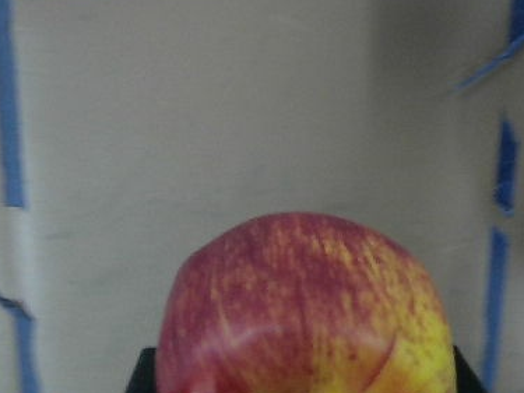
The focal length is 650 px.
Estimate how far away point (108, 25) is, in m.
0.288
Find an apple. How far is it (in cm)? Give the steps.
Pixel: (306, 350)
Opposite edges: (158, 346), (452, 346)
Span in the image = 452 - 158 = 294 px
Real span: about 5.8 cm
Distance = focal length * real span / span in the image = 650 * 5.8 / 294 = 12.8 cm
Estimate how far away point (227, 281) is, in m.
0.132
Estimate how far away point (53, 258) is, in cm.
31.0
